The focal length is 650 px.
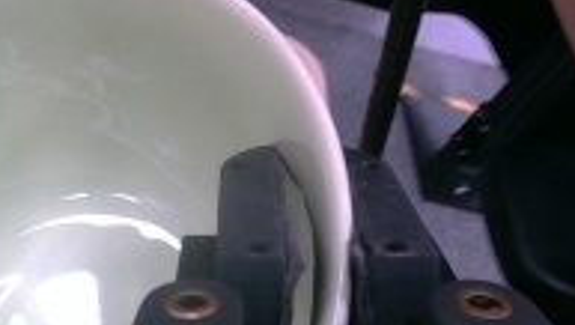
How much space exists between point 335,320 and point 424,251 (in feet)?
0.045

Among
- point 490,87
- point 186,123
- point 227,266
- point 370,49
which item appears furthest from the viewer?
point 490,87

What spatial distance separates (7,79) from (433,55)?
1.571 metres

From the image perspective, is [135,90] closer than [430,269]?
No

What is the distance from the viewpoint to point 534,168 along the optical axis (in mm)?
305

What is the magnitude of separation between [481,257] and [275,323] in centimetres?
124.7

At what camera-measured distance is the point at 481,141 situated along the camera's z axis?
1.309 m

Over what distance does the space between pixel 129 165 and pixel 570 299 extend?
0.598ft

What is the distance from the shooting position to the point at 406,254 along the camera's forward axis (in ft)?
0.253

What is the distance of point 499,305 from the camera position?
0.072 m

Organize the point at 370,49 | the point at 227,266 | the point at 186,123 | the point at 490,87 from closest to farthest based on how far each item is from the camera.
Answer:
the point at 227,266 → the point at 186,123 → the point at 370,49 → the point at 490,87

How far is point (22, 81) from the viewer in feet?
0.548

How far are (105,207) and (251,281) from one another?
0.111 meters

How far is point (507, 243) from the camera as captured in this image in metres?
0.277

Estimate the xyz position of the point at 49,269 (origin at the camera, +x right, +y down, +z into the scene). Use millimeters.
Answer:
(-65, 29, 171)

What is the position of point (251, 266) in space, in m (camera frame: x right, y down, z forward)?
(-0.004, 0.012, 0.077)

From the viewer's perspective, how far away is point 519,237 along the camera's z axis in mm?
274

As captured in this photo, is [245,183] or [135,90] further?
[135,90]

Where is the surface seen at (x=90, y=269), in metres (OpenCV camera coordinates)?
(-0.053, 0.029, 0.171)

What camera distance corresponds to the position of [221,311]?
6.8 cm

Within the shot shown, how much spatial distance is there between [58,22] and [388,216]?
0.111 meters

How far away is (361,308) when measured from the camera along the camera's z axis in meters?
0.078

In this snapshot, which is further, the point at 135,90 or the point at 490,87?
the point at 490,87
